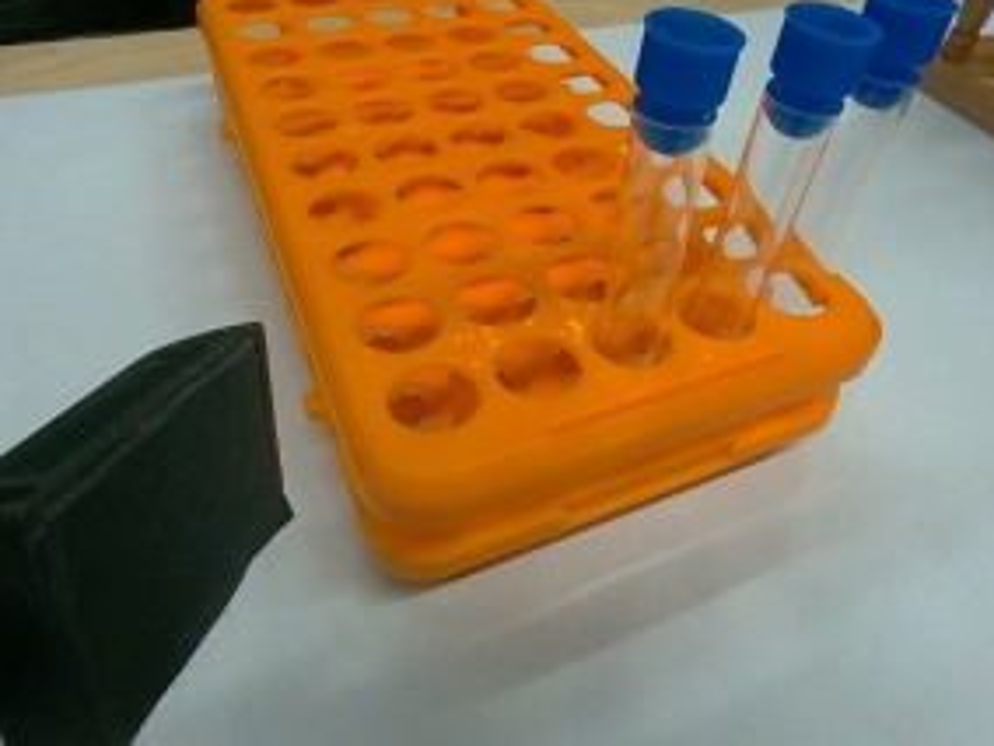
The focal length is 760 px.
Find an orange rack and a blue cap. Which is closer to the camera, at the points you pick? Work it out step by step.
Orange rack: pixel (428, 113), depth ≈ 22.9 cm
Blue cap: pixel (691, 40), depth ≈ 11.8 cm
Depths: 11.8 < 22.9
Closer: blue cap
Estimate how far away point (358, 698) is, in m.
0.15
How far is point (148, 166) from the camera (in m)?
0.28
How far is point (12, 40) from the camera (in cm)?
155.7
